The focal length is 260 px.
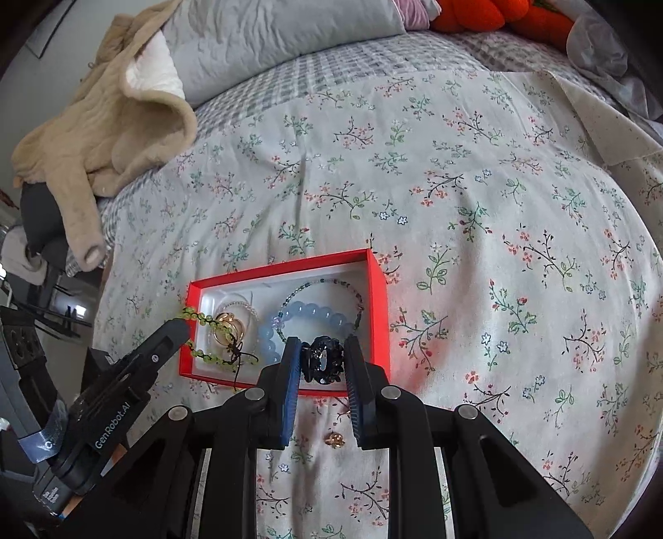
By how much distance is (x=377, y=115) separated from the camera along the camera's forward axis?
0.289 m

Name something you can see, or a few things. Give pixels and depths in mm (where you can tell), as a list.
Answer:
- blue bracelet (308, 312)
- gold rings (228, 324)
- red box (379, 299)
- black hair clip (322, 360): 120 mm

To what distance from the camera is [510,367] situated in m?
0.149

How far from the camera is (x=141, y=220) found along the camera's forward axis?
47.9cm

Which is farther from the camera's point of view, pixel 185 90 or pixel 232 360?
pixel 185 90

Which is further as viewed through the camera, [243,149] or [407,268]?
[243,149]

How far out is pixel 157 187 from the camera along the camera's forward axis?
0.428 meters

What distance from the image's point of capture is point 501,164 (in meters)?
0.207

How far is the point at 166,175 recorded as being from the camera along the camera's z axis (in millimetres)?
409

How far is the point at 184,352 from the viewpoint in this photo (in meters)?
0.210

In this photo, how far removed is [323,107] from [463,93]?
20.4 cm

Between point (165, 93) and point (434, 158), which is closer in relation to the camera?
point (434, 158)

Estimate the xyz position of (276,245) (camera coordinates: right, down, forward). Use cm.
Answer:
(-5.2, -3.8, 26.9)

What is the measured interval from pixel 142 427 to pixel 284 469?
23.9 centimetres

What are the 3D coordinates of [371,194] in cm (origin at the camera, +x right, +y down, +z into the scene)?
(4.7, -8.8, 24.8)

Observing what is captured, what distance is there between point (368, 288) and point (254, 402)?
0.100 metres

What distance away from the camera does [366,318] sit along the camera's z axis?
0.532 feet

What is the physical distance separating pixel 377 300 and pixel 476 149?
0.776 ft
